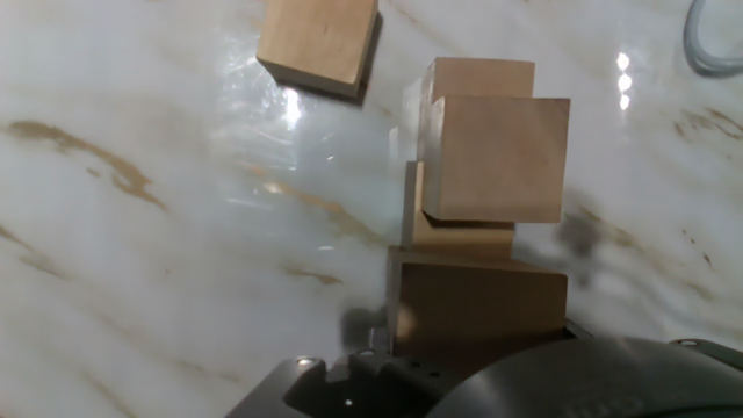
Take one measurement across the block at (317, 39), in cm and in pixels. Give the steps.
Real size: about 5.8 cm
Edges: (264, 28), (367, 49)
Size in the image = sqrt((367 - 264)^2 + (49 - 28)^2) = 105 px
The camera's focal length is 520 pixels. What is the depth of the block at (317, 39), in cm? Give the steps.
Distance = focal length * real size / size in the image = 520 * 5.8 / 105 = 28.7 cm
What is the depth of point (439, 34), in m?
0.36
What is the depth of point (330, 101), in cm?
35.5
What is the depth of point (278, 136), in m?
0.35
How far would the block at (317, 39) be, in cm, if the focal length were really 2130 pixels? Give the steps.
Distance = focal length * real size / size in the image = 2130 * 5.8 / 105 = 117.7 cm
